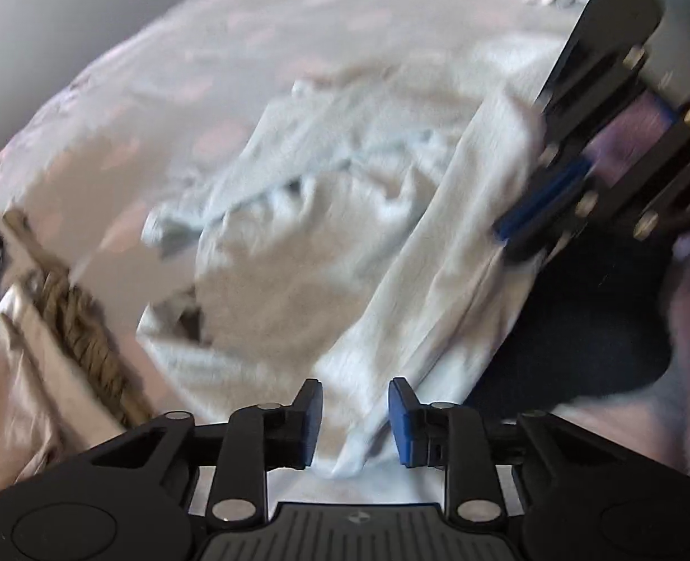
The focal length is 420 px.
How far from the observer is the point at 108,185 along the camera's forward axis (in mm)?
474

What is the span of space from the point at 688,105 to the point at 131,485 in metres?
0.196

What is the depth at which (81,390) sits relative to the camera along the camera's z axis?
235 millimetres

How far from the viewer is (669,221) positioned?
113 millimetres

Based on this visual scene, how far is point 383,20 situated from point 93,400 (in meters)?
0.563

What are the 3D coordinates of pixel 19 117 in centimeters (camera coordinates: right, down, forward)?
(-142.6, -71.8, 130.2)

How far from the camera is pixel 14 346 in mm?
260

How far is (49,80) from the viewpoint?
4.363 feet

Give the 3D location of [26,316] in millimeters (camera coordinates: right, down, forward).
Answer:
(-282, 29, 289)

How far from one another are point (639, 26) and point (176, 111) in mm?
559

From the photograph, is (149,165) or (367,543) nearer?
(367,543)

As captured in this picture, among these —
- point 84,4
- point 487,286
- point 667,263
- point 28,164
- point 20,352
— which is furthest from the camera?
point 84,4

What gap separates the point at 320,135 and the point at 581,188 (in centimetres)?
23.1

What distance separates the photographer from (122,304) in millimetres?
354

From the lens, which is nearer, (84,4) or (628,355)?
(628,355)

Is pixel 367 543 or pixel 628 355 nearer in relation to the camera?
pixel 367 543

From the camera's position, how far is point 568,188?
149 mm

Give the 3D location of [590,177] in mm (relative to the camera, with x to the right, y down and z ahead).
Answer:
(97, -41, 141)

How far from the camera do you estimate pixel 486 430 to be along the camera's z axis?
0.092 metres

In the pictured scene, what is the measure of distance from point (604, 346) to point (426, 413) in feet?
0.506

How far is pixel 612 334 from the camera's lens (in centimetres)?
19.9

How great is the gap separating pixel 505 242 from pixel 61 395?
28.8cm

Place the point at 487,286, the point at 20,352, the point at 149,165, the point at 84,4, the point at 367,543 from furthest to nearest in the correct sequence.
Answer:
the point at 84,4, the point at 149,165, the point at 20,352, the point at 487,286, the point at 367,543
